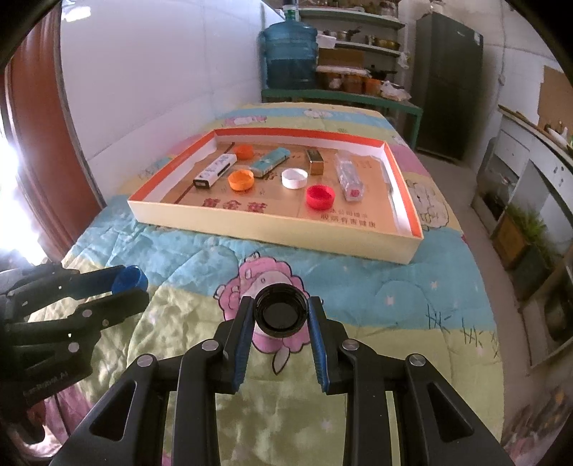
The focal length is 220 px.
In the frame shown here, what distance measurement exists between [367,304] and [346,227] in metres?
0.06

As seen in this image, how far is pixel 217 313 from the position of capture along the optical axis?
15.1cm

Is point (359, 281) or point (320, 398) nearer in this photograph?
point (320, 398)

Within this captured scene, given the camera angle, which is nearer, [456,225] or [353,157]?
[456,225]

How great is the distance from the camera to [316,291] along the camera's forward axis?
16.1cm

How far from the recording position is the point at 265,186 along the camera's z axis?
25.6 centimetres

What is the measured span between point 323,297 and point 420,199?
7.82 inches

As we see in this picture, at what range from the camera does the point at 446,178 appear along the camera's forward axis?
53.11 inches

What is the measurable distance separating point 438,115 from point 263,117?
1868 mm

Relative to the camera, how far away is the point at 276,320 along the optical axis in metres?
0.12

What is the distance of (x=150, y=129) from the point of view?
33.3 cm

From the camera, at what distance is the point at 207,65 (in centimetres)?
44.3

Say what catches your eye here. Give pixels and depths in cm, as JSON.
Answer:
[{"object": "black bottle cap", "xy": [280, 313], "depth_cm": 12.0}, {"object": "bed quilt", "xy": [358, 287], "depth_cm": 16.2}]

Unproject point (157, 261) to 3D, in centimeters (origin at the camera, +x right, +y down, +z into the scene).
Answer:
(-11.7, 1.5, 18.5)

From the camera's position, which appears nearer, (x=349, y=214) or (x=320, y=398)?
(x=320, y=398)

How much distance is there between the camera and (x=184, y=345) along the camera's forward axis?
13.3 centimetres

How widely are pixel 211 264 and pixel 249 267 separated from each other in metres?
0.03

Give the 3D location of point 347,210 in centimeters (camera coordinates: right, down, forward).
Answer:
(6.8, -3.6, 22.4)
